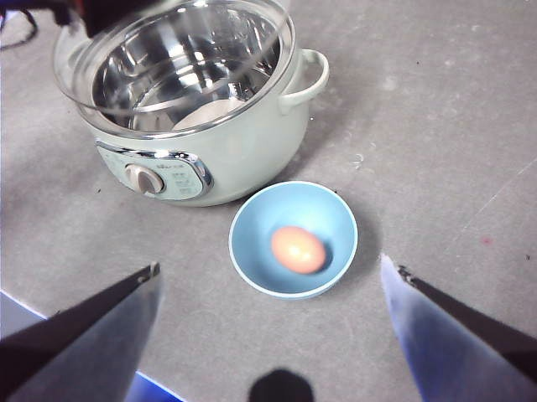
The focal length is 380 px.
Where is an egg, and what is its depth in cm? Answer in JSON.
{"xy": [297, 249], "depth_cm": 36.5}
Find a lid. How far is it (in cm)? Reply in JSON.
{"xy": [179, 64], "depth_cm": 49.0}
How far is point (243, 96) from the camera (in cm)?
50.4
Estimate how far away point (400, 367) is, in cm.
8.0
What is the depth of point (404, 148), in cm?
45.4
